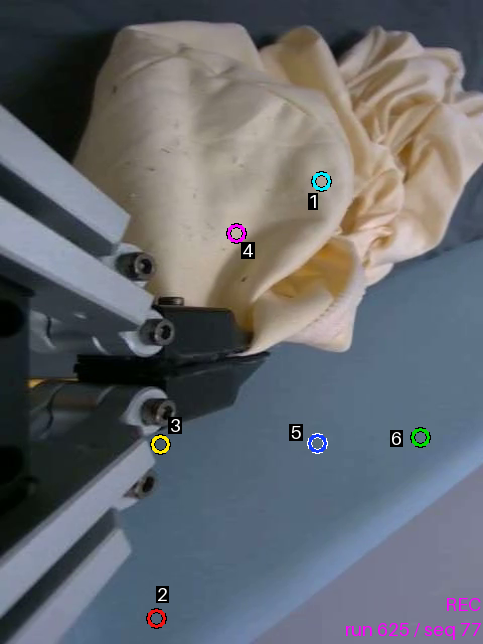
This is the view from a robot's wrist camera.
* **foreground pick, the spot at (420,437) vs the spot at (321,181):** the spot at (321,181)
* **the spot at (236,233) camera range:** 16.0 cm
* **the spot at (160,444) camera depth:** 54.1 cm
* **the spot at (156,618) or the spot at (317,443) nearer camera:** the spot at (156,618)
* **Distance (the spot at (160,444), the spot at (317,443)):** 19.5 cm
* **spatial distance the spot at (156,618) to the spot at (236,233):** 49.9 cm
